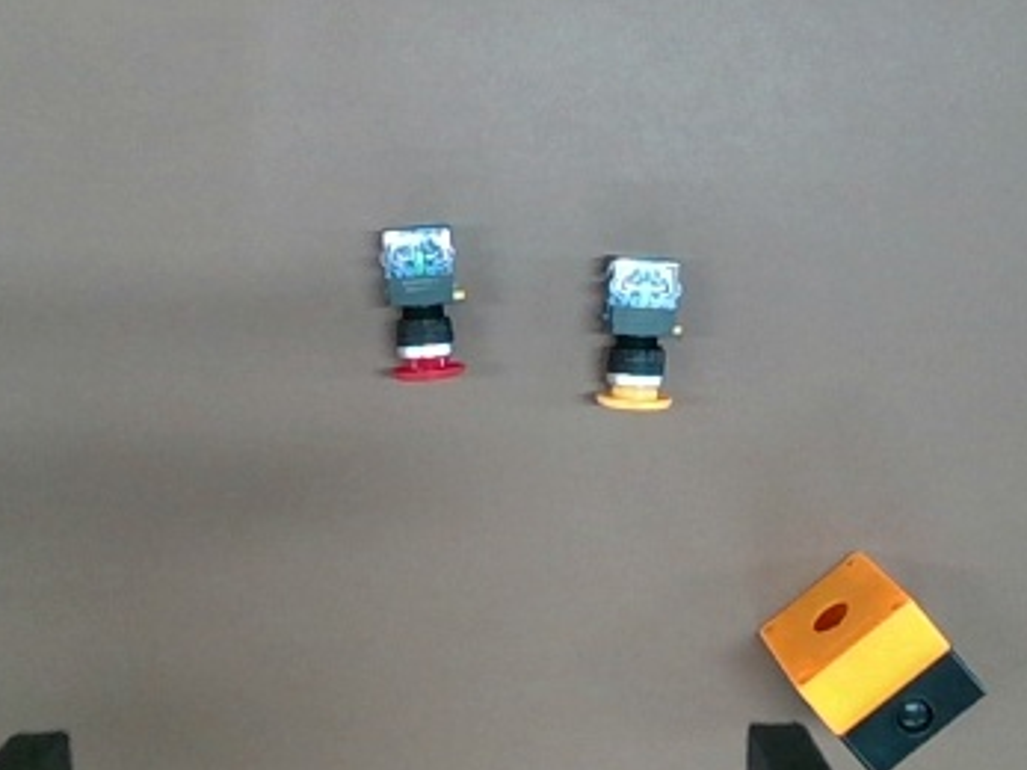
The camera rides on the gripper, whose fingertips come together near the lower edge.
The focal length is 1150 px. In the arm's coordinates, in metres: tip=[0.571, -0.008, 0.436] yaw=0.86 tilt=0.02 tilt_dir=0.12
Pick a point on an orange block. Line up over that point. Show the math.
Orange block: at (850, 638)
Where the gripper would land: (447, 347)
Error right in the picture ≈ 0.196 m
Error up in the picture ≈ -0.144 m
Picture right, in the arm's axes = (cos(yaw), sin(yaw)) = (cos(0.86), sin(0.86)) = (0.652, 0.758)
Picture up, in the arm's axes = (-sin(yaw), cos(yaw)) = (-0.758, 0.652)
Move = error right · picture right + error up · picture up = 0.196 · (0.652, 0.758) + (-0.144) · (-0.758, 0.652) = (0.237, 0.055) m
New position = tip + move = (0.571, -0.008) + (0.237, 0.055) = (0.808, 0.047) m
Length of the move = √(0.237² + 0.055²) = 0.243 m
Lined up already (within 0.02 m)? 0.243 ≥ 0.02, so no
